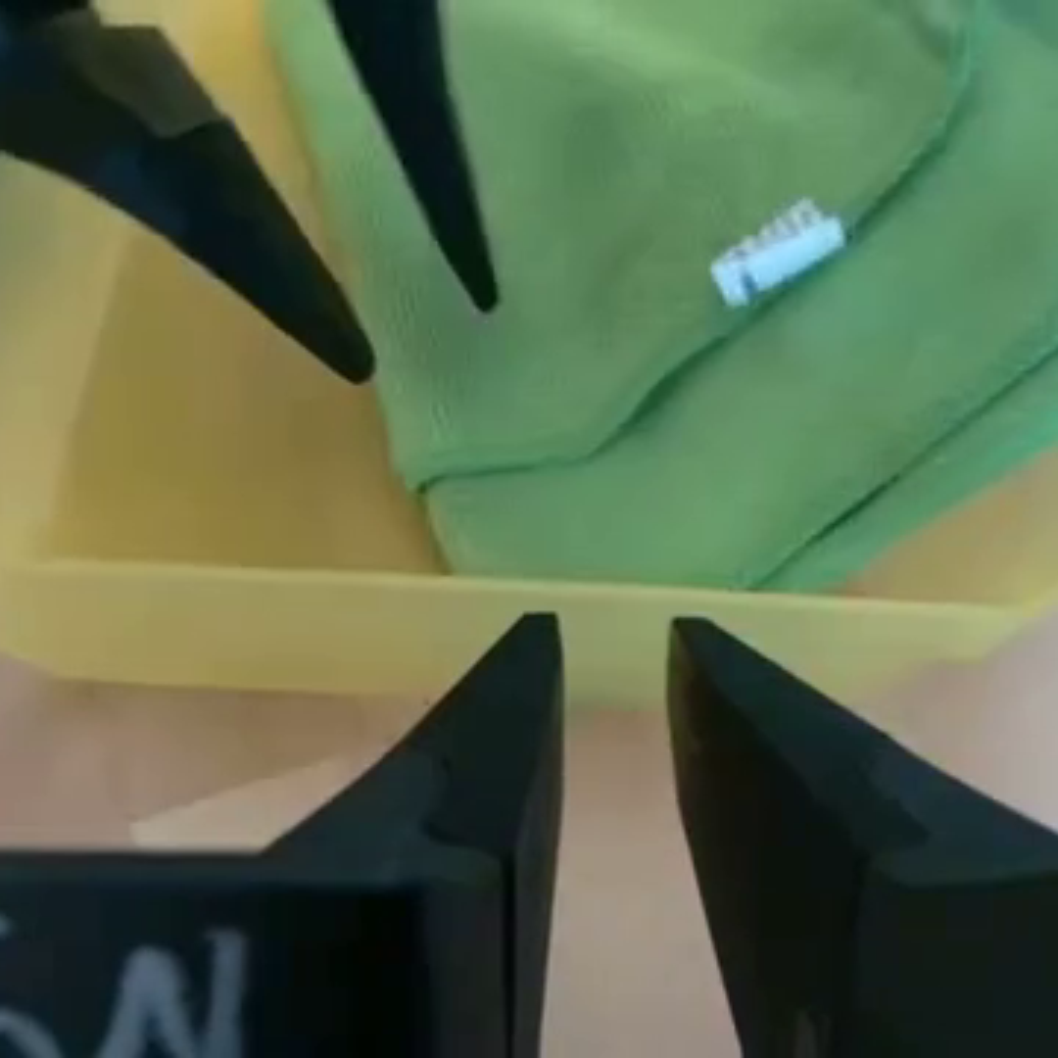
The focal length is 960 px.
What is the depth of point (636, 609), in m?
0.134
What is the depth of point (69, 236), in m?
0.216
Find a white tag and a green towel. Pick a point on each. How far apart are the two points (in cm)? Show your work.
White tag: at (800, 236), depth ≈ 16.7 cm
Green towel: at (1047, 265), depth ≈ 14.2 cm
Difference across the image ≈ 3.2 cm
Depth difference = 16.7 − 14.2 = 2.5 cm
Total distance = √(difference across the image² + depth difference²) = √(3.2² + 2.5²) = 4.1 cm
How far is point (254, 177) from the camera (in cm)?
16.0
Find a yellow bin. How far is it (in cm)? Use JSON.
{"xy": [57, 454], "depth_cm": 20.2}
